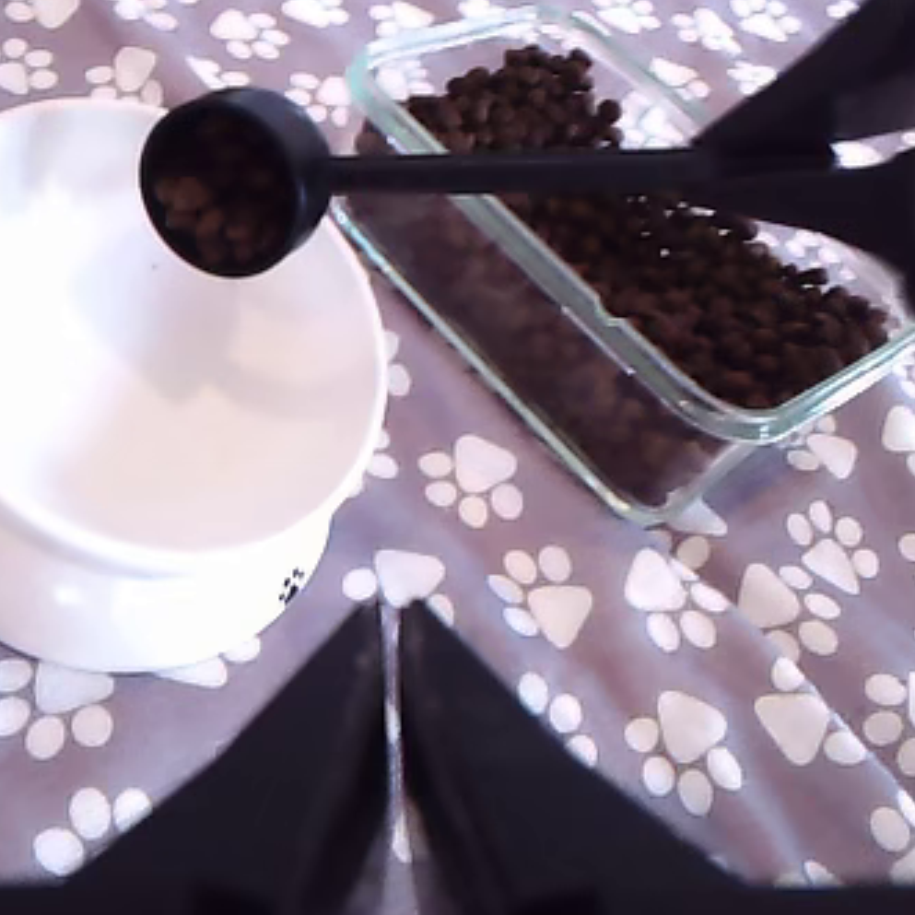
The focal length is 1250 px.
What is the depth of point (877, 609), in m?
0.397
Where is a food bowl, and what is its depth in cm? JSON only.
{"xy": [142, 429], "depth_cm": 32.6}
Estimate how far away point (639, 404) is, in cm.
36.3
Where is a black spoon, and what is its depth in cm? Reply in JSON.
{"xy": [239, 175], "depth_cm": 31.0}
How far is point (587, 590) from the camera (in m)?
0.370
